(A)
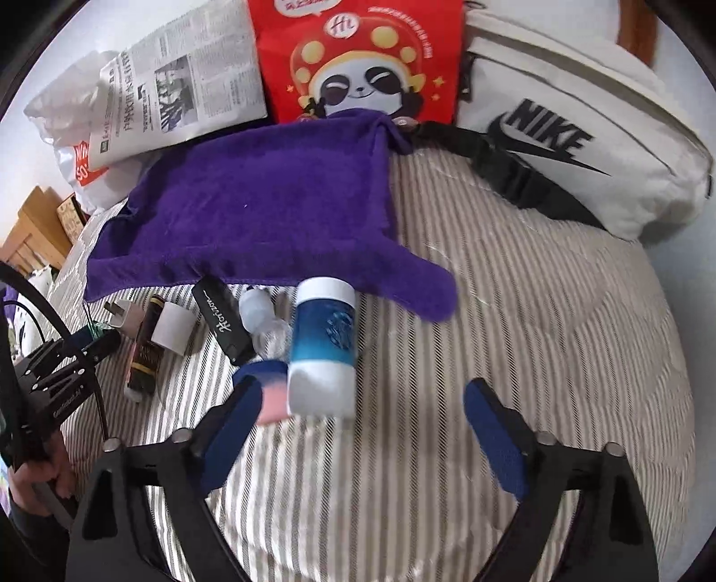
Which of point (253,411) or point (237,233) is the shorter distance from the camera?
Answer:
point (253,411)
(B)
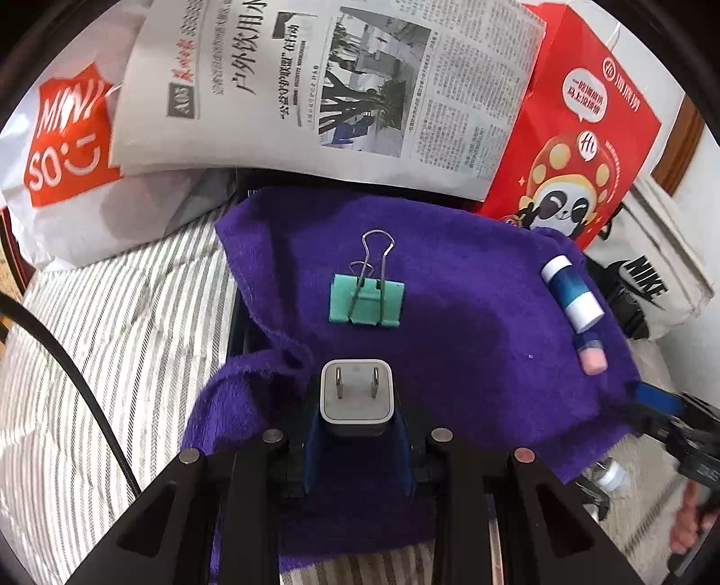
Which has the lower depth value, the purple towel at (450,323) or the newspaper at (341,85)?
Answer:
the newspaper
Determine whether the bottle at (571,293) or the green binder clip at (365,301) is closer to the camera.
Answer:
the green binder clip
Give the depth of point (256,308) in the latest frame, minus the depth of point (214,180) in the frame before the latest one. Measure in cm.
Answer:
-15.3 cm
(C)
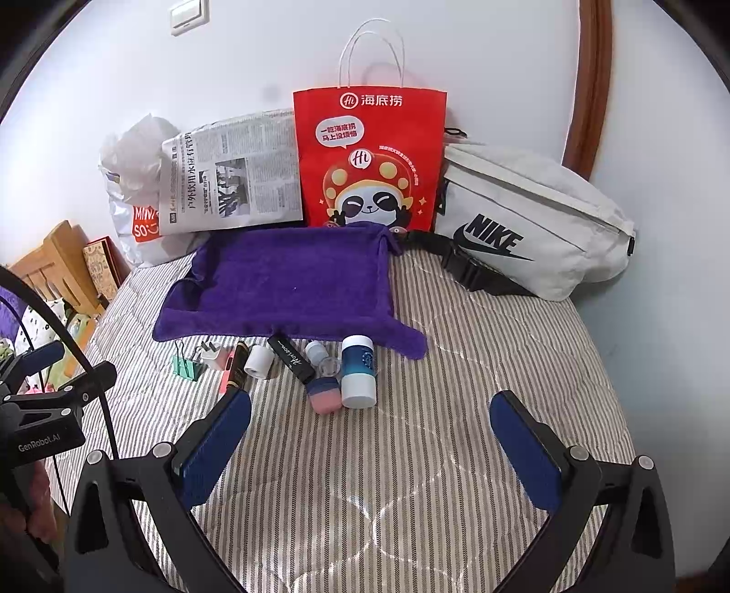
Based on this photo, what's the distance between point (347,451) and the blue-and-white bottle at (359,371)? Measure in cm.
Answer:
8.4 cm
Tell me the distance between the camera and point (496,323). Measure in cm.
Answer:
36.9 cm
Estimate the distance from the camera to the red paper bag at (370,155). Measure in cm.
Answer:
39.2 cm
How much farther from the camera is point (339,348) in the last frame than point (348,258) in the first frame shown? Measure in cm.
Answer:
17.8 cm
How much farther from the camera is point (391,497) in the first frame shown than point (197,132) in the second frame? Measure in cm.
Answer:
4.4 cm
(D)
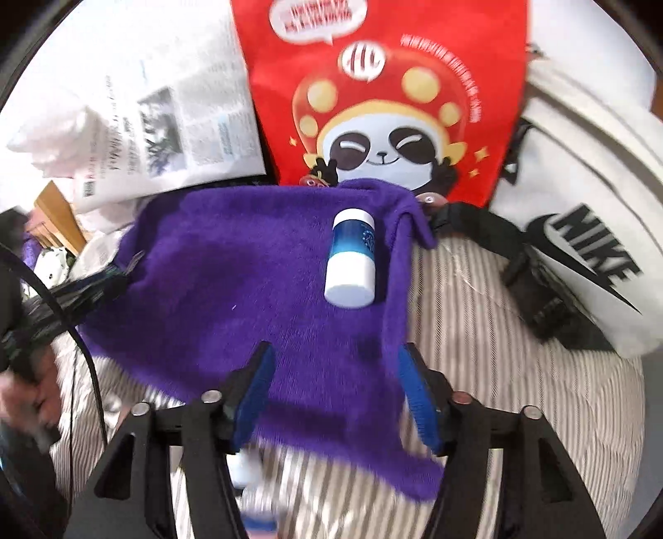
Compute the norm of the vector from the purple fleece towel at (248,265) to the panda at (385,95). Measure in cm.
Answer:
19.1 cm
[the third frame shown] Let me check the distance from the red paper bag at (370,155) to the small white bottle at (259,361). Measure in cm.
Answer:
33.9 cm
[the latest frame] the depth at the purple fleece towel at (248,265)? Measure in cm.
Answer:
22.9 cm
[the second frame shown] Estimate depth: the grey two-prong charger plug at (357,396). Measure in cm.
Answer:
9.6 cm
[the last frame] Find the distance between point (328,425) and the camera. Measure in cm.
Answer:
14.7 cm
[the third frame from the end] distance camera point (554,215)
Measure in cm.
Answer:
22.9 cm
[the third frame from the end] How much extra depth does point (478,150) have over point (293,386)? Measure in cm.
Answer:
4.9 cm
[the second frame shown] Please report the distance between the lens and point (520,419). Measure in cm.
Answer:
14.5 cm
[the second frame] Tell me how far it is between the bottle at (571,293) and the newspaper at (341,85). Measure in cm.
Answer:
25.6 cm
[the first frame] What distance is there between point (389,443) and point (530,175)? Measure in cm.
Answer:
24.7 cm
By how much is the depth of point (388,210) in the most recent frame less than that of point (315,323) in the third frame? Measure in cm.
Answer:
11.9 cm
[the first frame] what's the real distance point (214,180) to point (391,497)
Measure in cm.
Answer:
35.7 cm
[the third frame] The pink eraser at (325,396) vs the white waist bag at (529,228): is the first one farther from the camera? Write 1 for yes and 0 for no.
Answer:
0
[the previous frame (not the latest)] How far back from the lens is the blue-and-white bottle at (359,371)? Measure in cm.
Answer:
28.4 cm
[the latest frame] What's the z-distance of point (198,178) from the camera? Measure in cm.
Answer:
24.0 cm
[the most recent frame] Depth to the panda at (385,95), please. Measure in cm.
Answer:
15.9 cm
